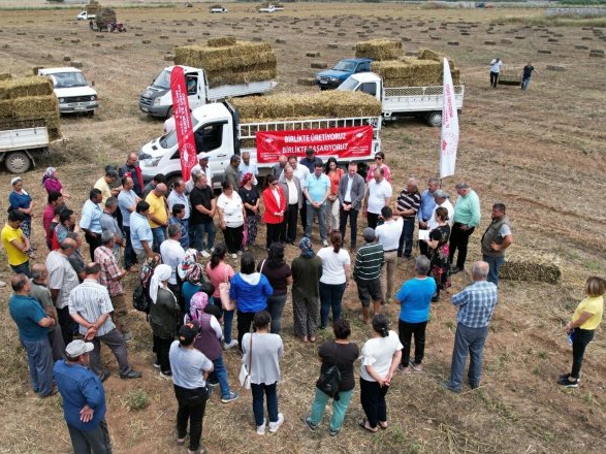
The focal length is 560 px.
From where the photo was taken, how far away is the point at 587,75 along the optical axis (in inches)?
1250

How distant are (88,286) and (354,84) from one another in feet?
50.3

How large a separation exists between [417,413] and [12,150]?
1353 centimetres

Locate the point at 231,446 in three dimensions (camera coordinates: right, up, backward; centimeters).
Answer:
(-84, -257, -654)

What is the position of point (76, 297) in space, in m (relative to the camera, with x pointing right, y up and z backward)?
(-2.78, -0.87, -6.75)

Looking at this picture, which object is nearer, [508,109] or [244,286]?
[244,286]

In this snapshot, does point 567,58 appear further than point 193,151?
Yes

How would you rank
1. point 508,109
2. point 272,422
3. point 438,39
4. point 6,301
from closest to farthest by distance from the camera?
1. point 272,422
2. point 6,301
3. point 508,109
4. point 438,39

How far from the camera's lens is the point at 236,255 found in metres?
11.1

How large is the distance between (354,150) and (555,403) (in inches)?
314

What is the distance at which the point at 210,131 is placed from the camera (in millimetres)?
13046

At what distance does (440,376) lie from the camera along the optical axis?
7954 mm

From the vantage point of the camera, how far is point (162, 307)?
22.6 ft

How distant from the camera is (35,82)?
15905 mm

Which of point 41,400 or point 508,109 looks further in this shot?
point 508,109

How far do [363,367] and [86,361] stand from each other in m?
2.92

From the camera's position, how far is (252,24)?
200 feet

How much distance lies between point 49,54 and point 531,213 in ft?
115

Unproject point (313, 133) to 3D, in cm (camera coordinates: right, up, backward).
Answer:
(23, 223, -1344)

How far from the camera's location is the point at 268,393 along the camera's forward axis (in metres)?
6.50

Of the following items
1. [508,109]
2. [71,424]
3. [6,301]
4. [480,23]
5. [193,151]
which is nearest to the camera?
[71,424]

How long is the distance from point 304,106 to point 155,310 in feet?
28.1

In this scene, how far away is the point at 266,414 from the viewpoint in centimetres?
702
